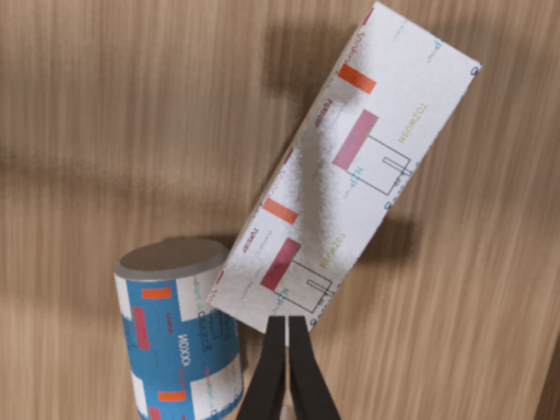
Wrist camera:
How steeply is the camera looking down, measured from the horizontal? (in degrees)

77 deg

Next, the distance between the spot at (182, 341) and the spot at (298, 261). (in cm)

10.6 cm

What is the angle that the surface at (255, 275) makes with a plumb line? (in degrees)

90 deg

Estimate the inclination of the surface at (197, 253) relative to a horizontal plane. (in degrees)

90 deg

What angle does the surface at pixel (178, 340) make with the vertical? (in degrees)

77 deg

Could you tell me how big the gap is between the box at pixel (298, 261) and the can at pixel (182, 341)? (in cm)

0.4 cm

